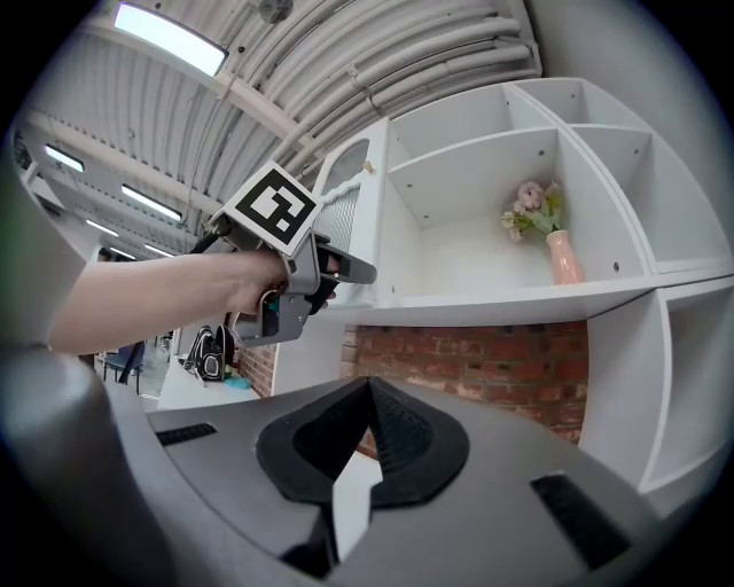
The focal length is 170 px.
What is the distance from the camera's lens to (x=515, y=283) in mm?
350

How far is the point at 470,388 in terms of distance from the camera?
0.393 m

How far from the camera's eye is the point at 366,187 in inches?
14.00

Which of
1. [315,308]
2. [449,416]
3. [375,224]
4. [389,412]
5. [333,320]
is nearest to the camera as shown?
[449,416]

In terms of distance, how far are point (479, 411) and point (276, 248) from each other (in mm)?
161

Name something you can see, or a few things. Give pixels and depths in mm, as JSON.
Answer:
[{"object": "door", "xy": [351, 195], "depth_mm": 404}]

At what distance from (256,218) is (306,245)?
4.7 centimetres

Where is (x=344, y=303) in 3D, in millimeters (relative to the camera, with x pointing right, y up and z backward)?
(-39, -20, -295)

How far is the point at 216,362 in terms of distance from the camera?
95.3cm

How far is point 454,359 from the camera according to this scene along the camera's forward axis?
1.451 feet

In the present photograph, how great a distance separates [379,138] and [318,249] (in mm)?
477

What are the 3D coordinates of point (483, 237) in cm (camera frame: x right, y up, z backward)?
(32.5, 15.1, -42.3)

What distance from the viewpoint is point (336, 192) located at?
0.435 metres

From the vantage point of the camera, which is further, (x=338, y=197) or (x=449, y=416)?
(x=338, y=197)

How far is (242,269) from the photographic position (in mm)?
128

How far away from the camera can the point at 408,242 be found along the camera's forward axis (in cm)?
42.4

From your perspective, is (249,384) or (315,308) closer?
(315,308)

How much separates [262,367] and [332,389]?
131.8 cm
